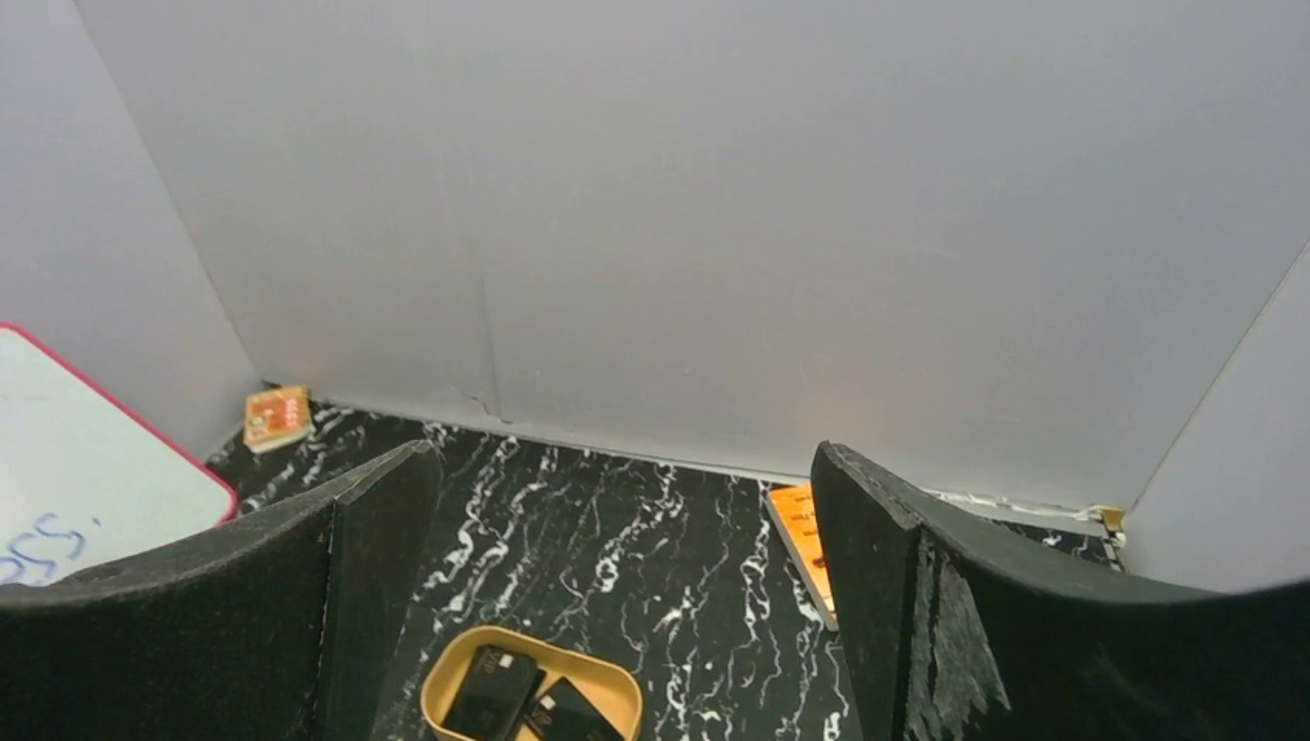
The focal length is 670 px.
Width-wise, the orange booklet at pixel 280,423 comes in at 87 millimetres.
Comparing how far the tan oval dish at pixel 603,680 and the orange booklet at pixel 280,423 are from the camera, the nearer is the tan oval dish.
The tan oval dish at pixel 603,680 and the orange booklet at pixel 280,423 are 592 millimetres apart.
